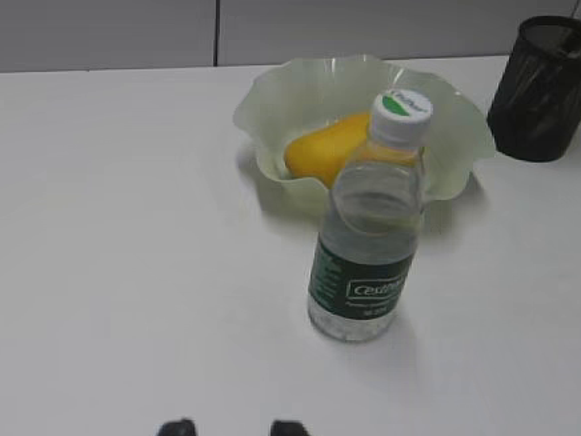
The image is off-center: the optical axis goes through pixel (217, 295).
Express the location of the mango relative to the camera as a 3D vector in centimeters, with the axes being x right, y down, z forward.
(8.2, -11.3, 53.0)
in camera coordinates (x right, y down, z forward), what is the position of the bottle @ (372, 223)? use centimeters.
(8.9, -4.0, 37.7)
